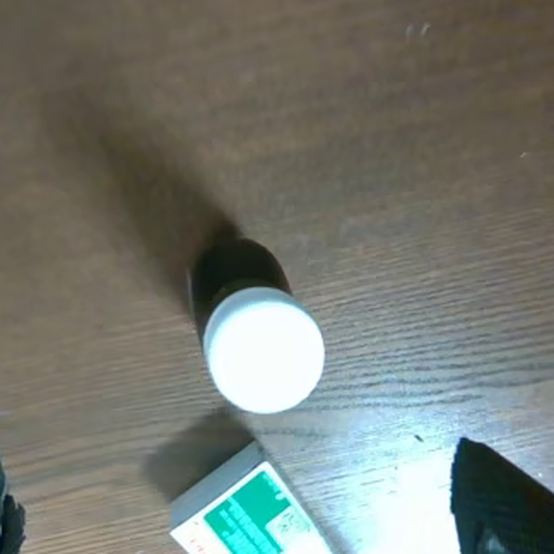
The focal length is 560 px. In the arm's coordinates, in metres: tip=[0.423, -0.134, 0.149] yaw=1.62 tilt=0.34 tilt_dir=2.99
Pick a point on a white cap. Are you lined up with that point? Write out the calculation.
White cap: pixel (264, 337)
Where the gripper would land: (184, 321)
Gap right in the image: about 0.017 m
Gap up in the image: about 0.015 m, ignoring height (the point only appears below the landing spot because of the viewpoint)
Image right, in the arm's axes = (cos(yaw), sin(yaw)) = (cos(1.62), sin(1.62)) = (-0.049, 0.999)
Image up, in the arm's axes = (-sin(yaw), cos(yaw)) = (-0.999, -0.049)
Move = gap right * image right + gap up * image up = 0.017 * (-0.049, 0.999) + 0.015 * (-0.999, -0.049) = (-0.016, 0.016) m
New position = tip + move = (0.423, -0.134) + (-0.016, 0.016) = (0.407, -0.118) m
Length of the move = sqrt((-0.016)^2 + 0.016^2) = 0.023 m
Lined up (within 0.02 m)? 0.023 >= 0.02, so no
